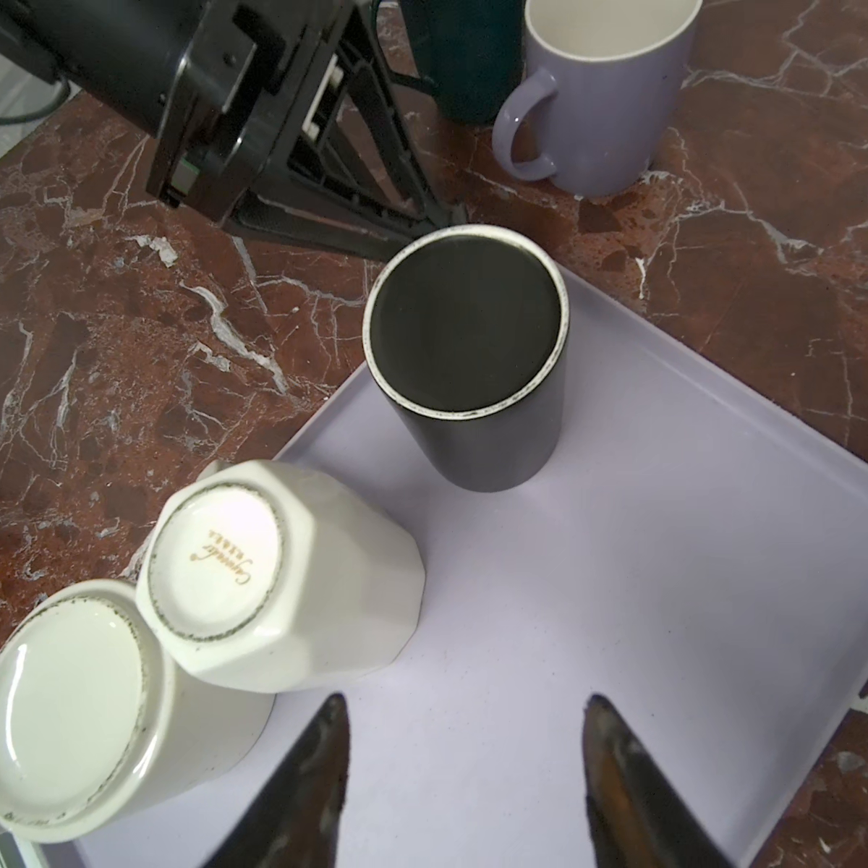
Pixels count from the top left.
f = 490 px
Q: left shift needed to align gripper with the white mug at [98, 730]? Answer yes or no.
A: yes
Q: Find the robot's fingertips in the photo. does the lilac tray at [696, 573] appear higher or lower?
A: higher
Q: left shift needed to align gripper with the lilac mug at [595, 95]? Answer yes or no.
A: no
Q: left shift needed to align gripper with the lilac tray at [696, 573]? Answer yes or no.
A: no
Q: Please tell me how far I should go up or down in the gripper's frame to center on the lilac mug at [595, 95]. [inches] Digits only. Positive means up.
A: 5
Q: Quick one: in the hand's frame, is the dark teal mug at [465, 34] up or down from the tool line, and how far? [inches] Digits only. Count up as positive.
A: 6
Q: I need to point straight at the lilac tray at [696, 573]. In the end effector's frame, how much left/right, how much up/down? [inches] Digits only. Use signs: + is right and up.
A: (4, -3)
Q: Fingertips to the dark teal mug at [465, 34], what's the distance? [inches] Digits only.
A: 13
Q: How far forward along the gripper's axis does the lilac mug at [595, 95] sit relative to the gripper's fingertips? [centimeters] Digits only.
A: 23
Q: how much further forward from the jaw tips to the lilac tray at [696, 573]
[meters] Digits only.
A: 0.12
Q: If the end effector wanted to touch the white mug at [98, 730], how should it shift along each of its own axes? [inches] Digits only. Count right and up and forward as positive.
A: (-5, -3, 2)
